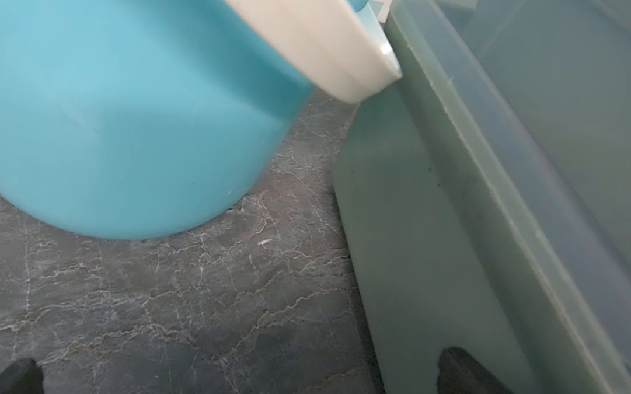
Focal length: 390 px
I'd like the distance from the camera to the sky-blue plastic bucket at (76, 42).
9.2 centimeters

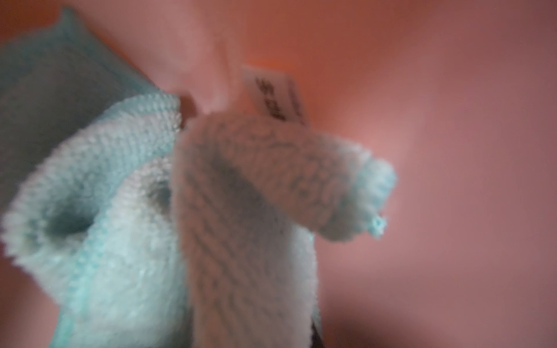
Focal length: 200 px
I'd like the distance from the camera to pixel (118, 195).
6.3 centimeters

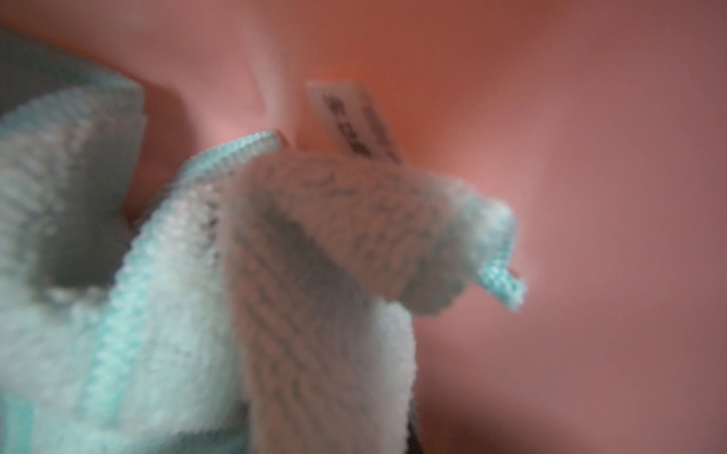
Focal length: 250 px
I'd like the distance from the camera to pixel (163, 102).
6.3 centimeters

